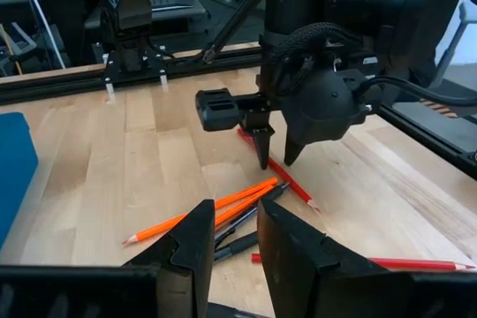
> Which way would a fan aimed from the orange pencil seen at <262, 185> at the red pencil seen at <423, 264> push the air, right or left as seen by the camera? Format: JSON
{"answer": "right"}
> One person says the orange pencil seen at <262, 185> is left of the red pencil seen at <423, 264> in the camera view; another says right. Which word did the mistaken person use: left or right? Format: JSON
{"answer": "right"}
